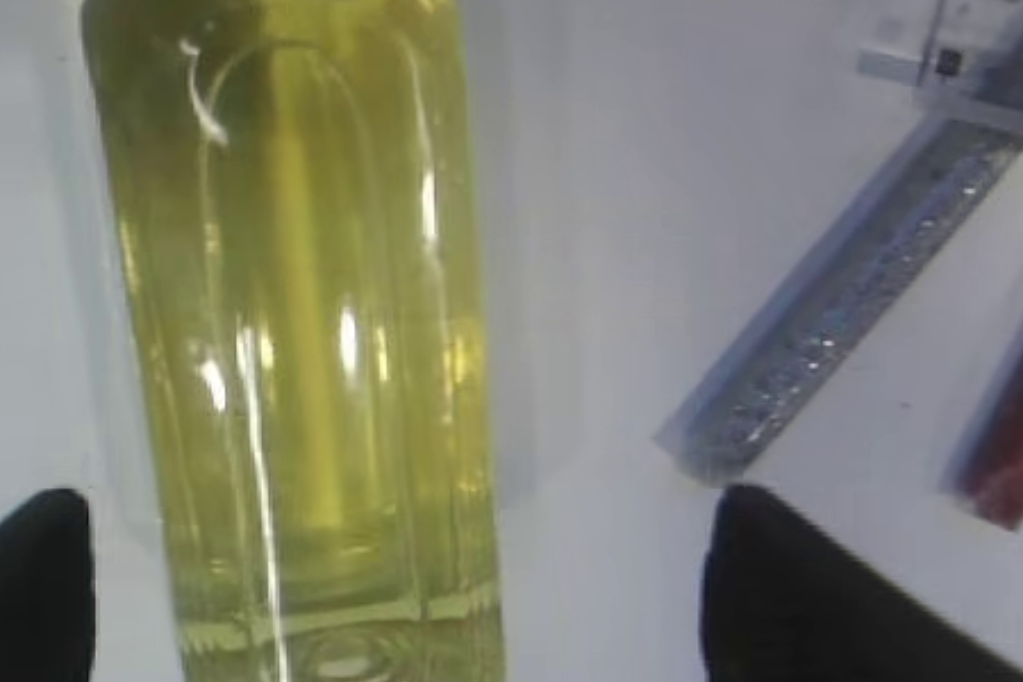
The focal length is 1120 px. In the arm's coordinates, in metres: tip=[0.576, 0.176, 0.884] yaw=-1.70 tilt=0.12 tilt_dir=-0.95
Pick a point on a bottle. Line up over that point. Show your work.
Bottle: pixel (294, 310)
Where the gripper would land: (361, 358)
Offset right in the image ≈ -0.011 m
Offset up in the image ≈ 0.009 m
Image right, in the arm's axes = (cos(yaw), sin(yaw)) = (cos(-1.70), sin(-1.70)) = (-0.129, -0.992)
Image up, in the arm's axes = (-sin(yaw), cos(yaw)) = (0.992, -0.129)
Move = offset right × image right + offset up × image up = -0.011 × (-0.129, -0.992) + 0.009 × (0.992, -0.129) = (0.010, 0.010) m
Target = tip + move = (0.576, 0.176) + (0.010, 0.010) = (0.586, 0.186) m
Length of the move = √(0.010² + 0.010²) = 0.014 m
Lined up already (within 0.02 m)? 0.014 < 0.02, so yes
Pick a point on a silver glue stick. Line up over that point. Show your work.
Silver glue stick: pixel (858, 296)
Where the gripper would land: (361, 358)
Offset right in the image ≈ 0.111 m
Offset up in the image ≈ -0.008 m (as if seen from straight overhead; perspective puts the point's pixel above the landing spot)
Image right, in the arm's axes = (cos(yaw), sin(yaw)) = (cos(-1.70), sin(-1.70)) = (-0.129, -0.992)
Image up, in the arm's axes = (-sin(yaw), cos(yaw)) = (0.992, -0.129)
Move = offset right × image right + offset up × image up = 0.111 × (-0.129, -0.992) + (-0.008) × (0.992, -0.129) = (-0.022, -0.109) m
Target = tip + move = (0.576, 0.176) + (-0.022, -0.109) = (0.554, 0.067) m
Length of the move = √((-0.022)² + (-0.109)²) = 0.111 m
Lined up already (within 0.02 m)? 0.111 ≥ 0.02, so no
